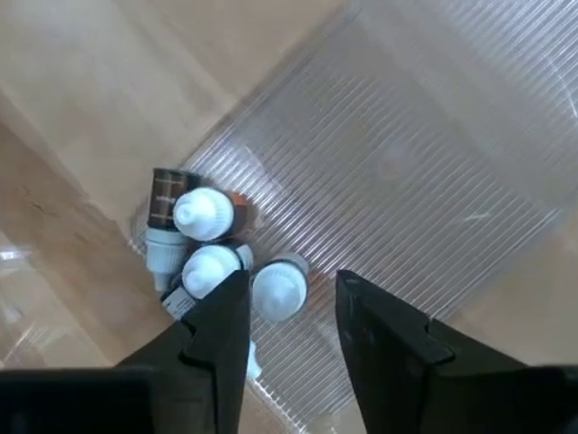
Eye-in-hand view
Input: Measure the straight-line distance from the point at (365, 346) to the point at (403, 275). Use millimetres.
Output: 85 mm
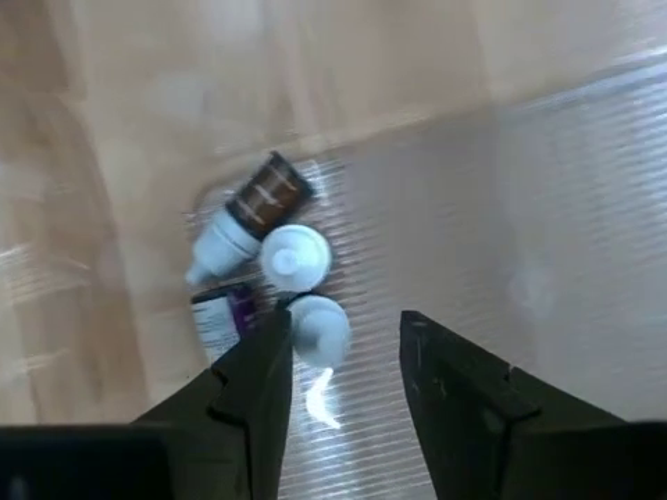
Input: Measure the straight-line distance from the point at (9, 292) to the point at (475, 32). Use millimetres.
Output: 186 mm
